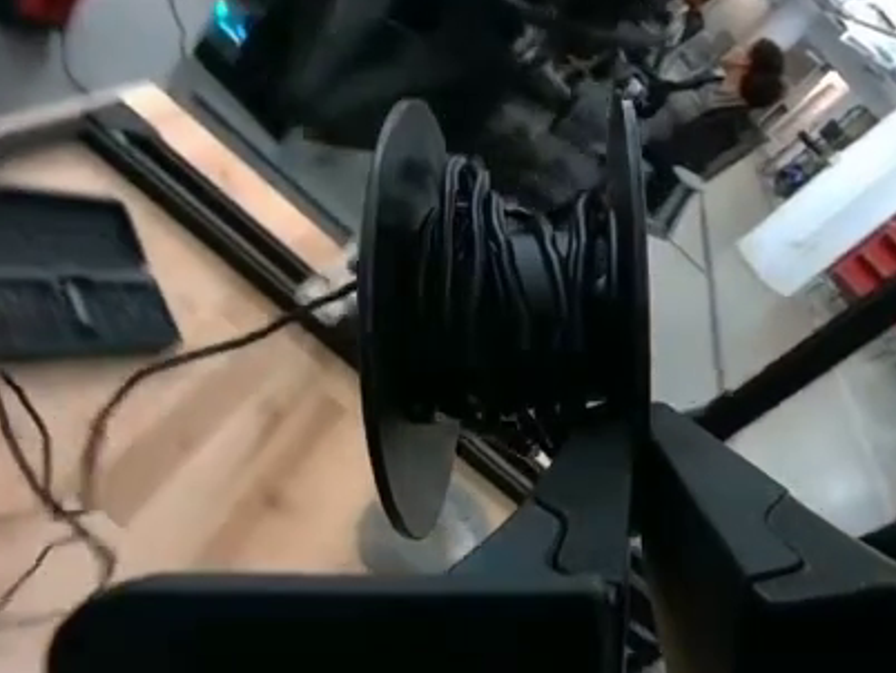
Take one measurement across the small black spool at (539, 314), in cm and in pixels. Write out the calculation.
Actual size ≈ 4.2 cm
Opposite edges: (359, 320), (647, 312)
Size in the image = √((647 − 359)² + (320 − 312)²) = 288 px
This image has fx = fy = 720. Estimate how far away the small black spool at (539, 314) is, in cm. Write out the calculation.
Distance from the camera = focal length × actual size ÷ size in the image = 720 × 4.2 ÷ 288 = 10.5 cm
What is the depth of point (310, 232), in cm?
94.5
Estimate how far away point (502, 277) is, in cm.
11.5
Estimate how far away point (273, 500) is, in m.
0.662
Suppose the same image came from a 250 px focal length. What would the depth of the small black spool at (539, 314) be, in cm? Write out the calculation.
Distance from the camera = focal length × actual size ÷ size in the image = 250 × 4.2 ÷ 288 = 3.6 cm
